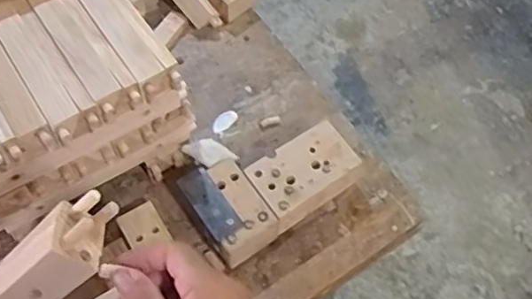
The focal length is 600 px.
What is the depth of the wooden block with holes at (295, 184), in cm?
80.3
